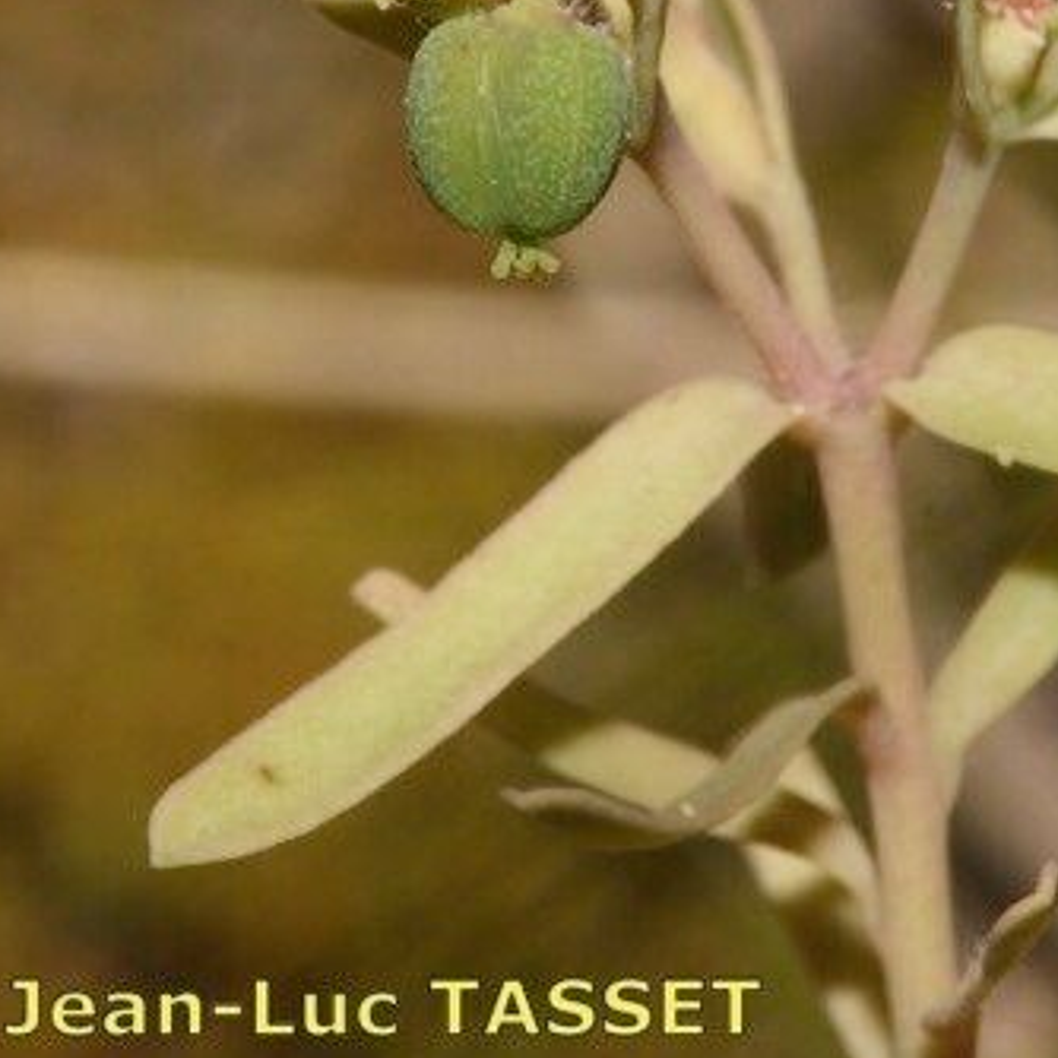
### How much length does the green narrow leaf at x=473, y=625 have?
1.0 cm

